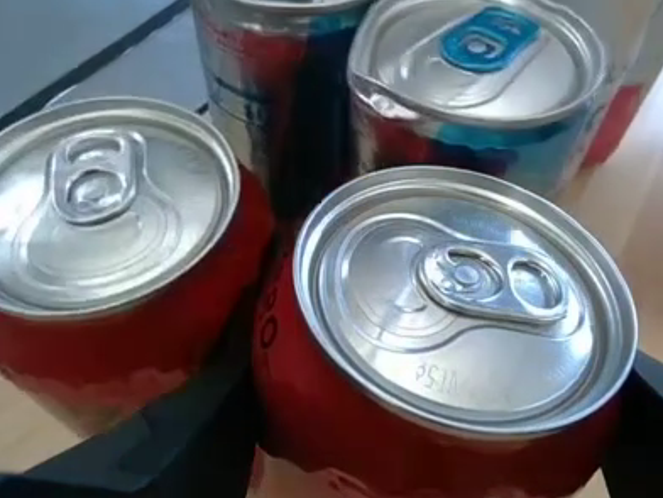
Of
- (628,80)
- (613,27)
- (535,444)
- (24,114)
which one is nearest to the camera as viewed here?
(535,444)

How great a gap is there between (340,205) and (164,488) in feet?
0.162

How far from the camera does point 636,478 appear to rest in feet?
0.251

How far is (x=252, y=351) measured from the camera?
9.3 centimetres

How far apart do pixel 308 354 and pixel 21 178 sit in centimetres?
6.6

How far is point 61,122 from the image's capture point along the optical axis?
110 mm

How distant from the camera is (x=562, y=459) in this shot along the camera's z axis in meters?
0.074

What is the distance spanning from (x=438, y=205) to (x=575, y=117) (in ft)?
0.128

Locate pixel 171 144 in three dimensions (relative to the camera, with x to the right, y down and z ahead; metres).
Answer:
(-0.031, -0.020, 0.109)

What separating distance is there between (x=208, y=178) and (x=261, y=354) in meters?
0.036

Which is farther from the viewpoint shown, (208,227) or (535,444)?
(208,227)

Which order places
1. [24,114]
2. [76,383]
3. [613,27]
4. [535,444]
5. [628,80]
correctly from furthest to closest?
[24,114] > [628,80] > [613,27] > [76,383] > [535,444]

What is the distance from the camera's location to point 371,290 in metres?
0.081

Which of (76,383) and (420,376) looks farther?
(76,383)

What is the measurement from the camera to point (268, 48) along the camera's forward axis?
5.20 inches

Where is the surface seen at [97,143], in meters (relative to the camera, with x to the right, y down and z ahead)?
(-0.045, -0.020, 0.107)

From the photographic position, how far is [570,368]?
7.6cm

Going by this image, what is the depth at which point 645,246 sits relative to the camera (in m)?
0.306

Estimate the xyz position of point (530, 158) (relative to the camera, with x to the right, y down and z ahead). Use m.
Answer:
(0.041, -0.018, 0.111)

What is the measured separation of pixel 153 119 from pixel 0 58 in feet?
6.621

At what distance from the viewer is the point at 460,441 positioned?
7.1cm

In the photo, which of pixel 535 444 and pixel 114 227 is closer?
pixel 535 444

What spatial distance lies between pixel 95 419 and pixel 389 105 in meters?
0.084
